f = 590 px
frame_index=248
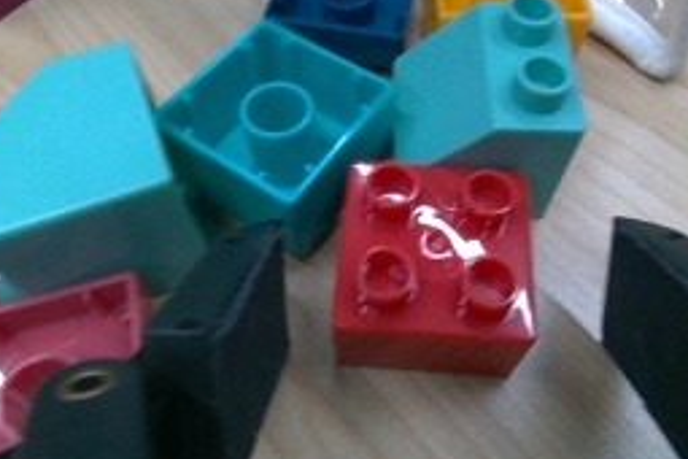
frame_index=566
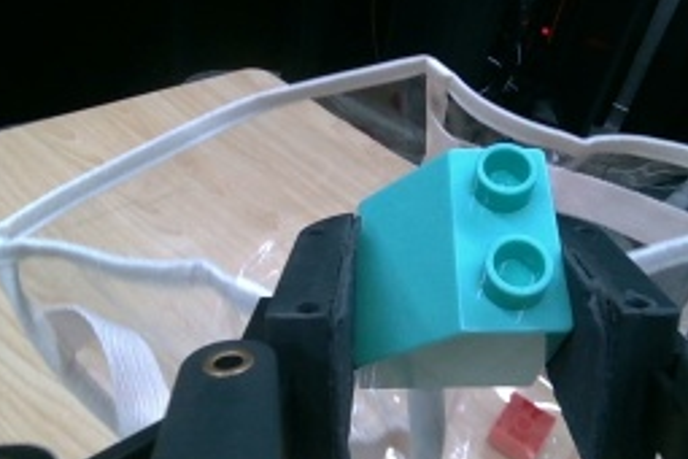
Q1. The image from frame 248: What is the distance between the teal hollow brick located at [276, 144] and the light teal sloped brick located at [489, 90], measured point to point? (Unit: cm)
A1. 3.8 centimetres

